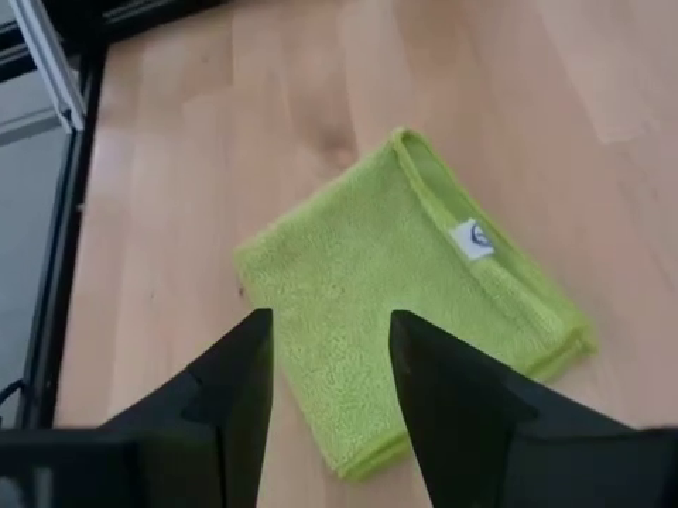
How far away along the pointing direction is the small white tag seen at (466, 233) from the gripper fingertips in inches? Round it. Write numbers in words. six inches
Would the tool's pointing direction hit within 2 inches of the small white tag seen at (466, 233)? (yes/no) no
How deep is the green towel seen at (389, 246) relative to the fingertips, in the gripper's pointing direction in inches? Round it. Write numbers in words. seven inches
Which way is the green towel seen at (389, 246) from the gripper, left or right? right
